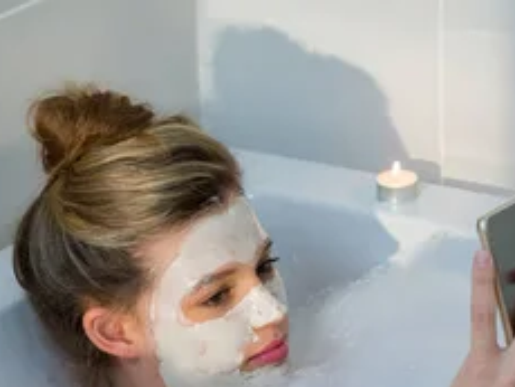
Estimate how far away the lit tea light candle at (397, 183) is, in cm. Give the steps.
Endpoints: (397, 161), (397, 205)
Actual span ≈ 5.0 cm
Apparent span = 205 − 161 = 44 px
Focal length ≈ 2160 px
Distance = focal length × actual span ÷ apparent span = 2160 × 5.0 ÷ 44 = 245.5 cm
